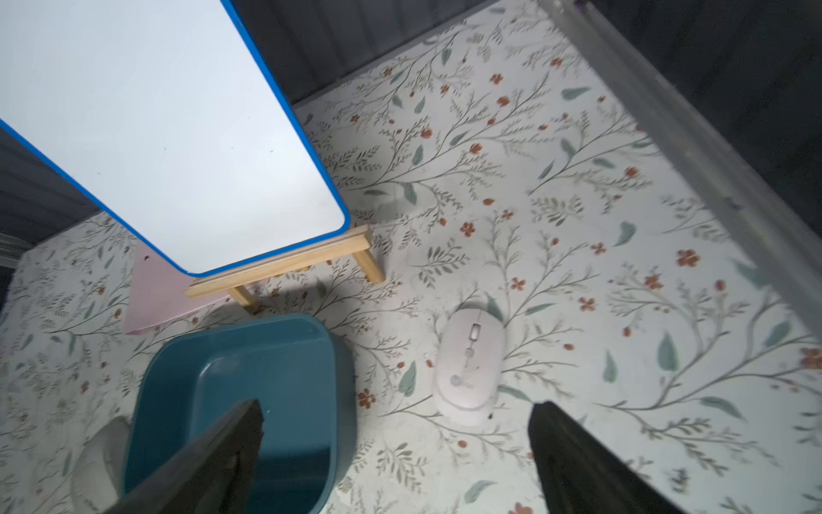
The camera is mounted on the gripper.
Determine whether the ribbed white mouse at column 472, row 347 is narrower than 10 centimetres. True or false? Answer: True
